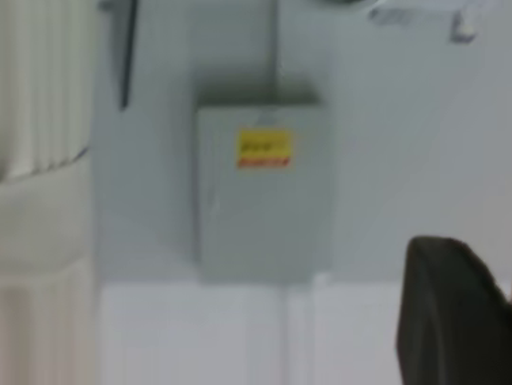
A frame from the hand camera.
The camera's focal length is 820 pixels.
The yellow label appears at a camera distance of 3.04 m.
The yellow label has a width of 0.14 m.
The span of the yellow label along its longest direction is 0.20 m.
